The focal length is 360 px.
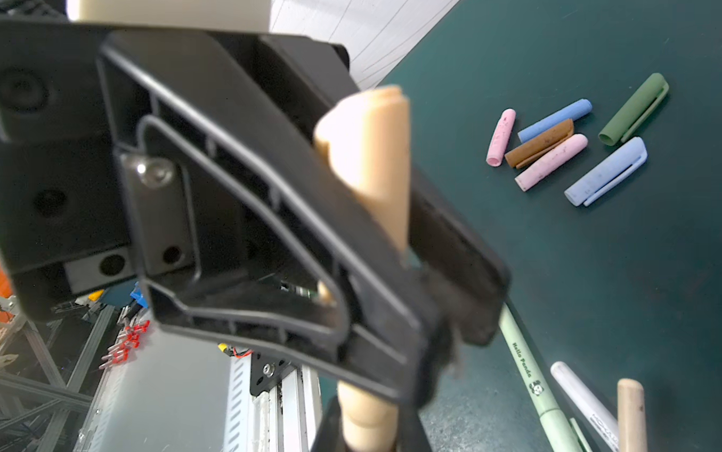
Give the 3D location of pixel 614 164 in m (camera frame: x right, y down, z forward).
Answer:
(0.176, -0.040, 0.243)

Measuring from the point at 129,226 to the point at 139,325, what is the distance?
0.83m

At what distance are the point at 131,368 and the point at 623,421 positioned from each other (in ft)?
2.63

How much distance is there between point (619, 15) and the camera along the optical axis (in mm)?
321

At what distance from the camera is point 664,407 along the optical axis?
0.18m

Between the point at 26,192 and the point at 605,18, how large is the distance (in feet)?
1.43

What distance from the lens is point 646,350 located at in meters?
0.19

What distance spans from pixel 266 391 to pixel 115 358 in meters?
0.58

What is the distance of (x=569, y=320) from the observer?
22.5 cm

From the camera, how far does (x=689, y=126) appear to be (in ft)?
0.76

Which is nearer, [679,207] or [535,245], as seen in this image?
[679,207]

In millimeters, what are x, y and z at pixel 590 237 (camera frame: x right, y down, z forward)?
(156, 7, 241)

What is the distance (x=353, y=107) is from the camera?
0.203 ft

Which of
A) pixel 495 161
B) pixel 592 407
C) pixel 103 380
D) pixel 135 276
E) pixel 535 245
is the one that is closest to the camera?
pixel 135 276

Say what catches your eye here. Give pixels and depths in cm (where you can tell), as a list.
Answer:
- tan pen (364, 161)
- green pen (556, 417): 19.5 cm

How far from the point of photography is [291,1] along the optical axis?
1.852 feet

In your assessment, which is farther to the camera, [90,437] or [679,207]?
[90,437]

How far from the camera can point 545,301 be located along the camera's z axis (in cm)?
24.0
